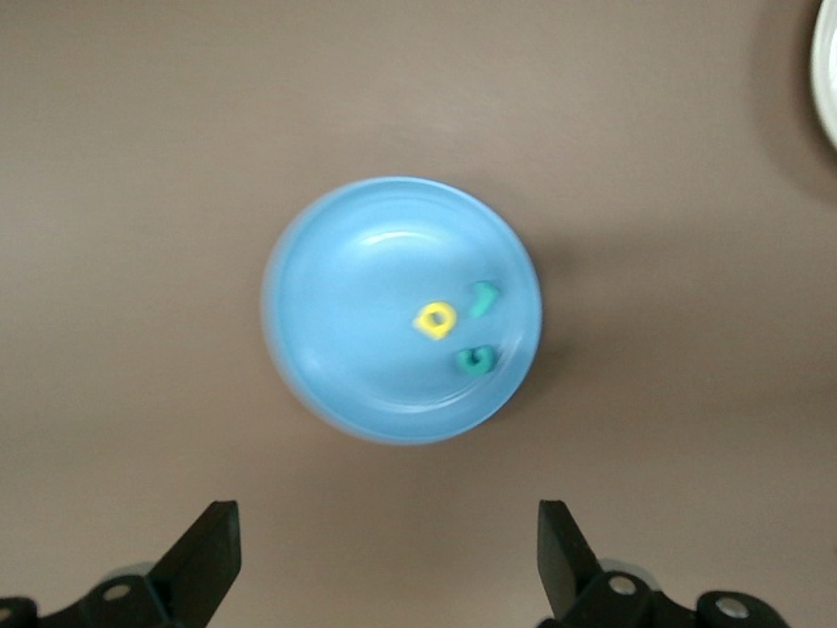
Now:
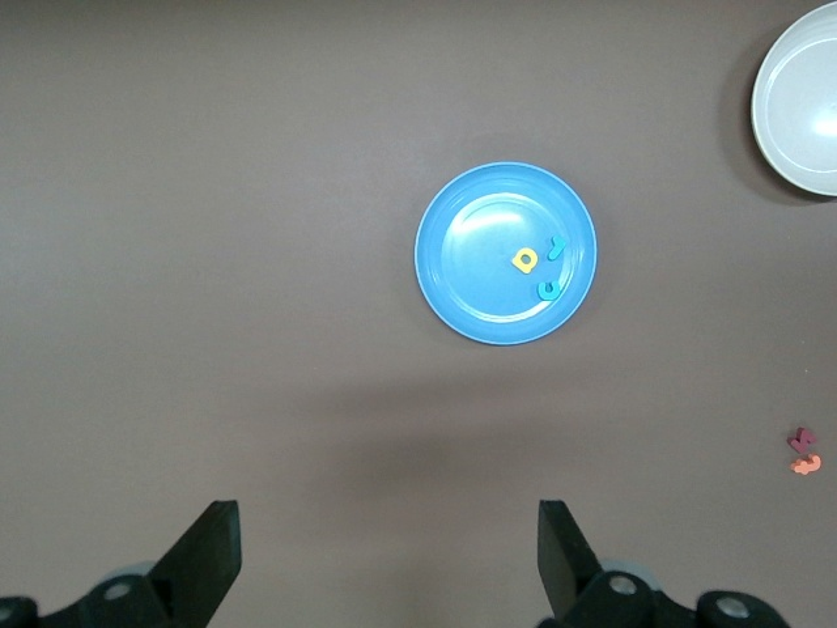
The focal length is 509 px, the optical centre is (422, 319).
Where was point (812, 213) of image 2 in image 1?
out of view
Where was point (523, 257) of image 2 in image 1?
[433, 315]
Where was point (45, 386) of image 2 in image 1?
out of view
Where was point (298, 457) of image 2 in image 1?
hidden
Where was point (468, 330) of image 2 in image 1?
[360, 422]
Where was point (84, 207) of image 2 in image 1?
out of view
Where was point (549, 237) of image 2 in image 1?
[473, 282]
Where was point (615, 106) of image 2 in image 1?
[569, 64]
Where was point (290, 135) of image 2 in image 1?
[81, 154]
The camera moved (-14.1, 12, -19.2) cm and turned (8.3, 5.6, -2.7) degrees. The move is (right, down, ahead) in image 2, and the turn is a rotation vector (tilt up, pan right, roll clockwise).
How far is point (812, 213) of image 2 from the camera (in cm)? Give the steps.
In image 1: out of view, so can't triangulate
Depth: about 56.4 cm
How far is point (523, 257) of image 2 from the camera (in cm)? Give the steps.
In image 1: (433, 315)
Lens distortion: small
Without the rotation = (433, 315) rotated by (-8.3, -5.6, 2.7) degrees = (381, 389)
Shift in x = 381 - 523 = -142 px
Pixels from centre = 381 - 422 = -41 px
Depth = (focal length * move right - pixels from centre * move ahead) / shift = (509 * (-14.1) - (-41) * (-19.2)) / (-142) = (-7176.9 - 787.2) / (-142) = -7964.1 / (-142) = 56.1 cm
